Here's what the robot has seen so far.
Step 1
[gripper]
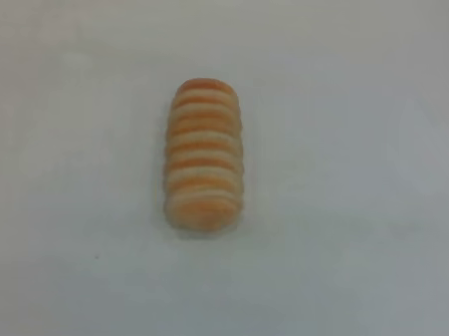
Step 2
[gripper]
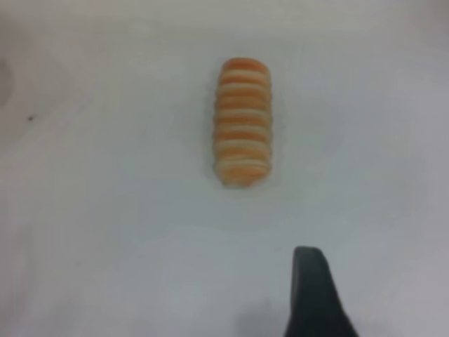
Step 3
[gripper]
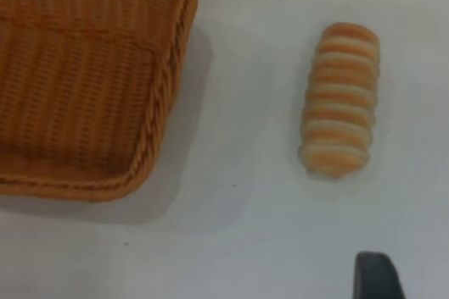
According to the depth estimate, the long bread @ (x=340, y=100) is 44 centimetres from the camera.
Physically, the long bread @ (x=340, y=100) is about 14 centimetres in length.
